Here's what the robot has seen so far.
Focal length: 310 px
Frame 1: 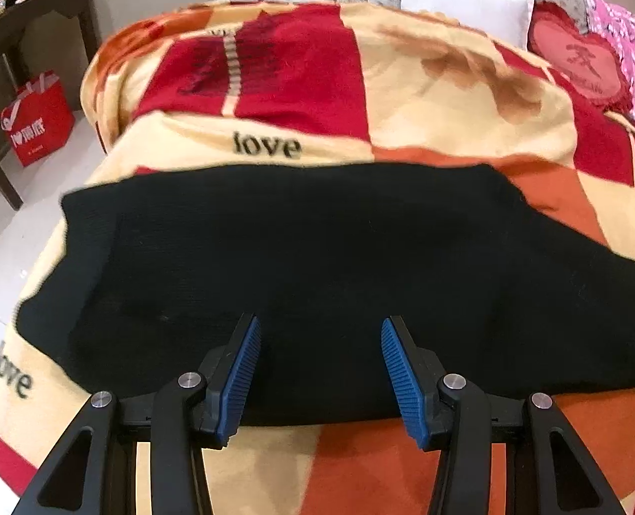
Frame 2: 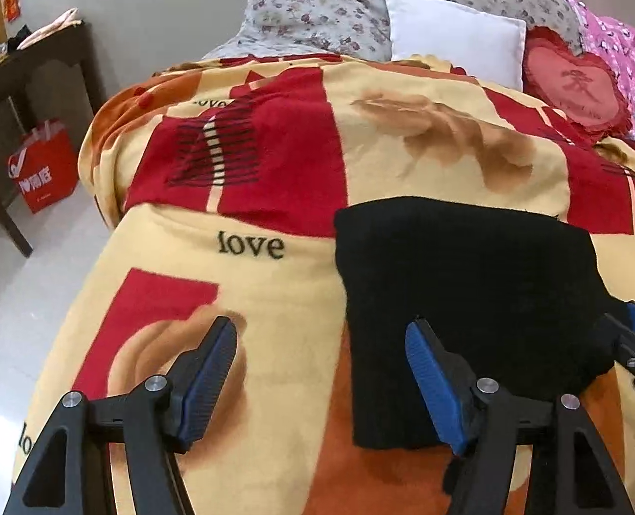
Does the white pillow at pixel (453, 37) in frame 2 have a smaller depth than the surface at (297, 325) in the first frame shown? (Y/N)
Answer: N
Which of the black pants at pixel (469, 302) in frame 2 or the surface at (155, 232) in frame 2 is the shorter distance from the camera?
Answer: black pants at pixel (469, 302) in frame 2
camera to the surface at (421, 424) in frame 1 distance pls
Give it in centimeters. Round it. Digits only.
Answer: 7
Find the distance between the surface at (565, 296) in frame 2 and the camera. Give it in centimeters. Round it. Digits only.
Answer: 15
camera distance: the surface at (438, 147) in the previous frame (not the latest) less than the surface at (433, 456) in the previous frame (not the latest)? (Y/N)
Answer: N
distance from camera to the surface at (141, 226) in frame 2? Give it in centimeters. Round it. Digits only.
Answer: 27
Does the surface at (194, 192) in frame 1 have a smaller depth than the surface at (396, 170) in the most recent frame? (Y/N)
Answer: Y
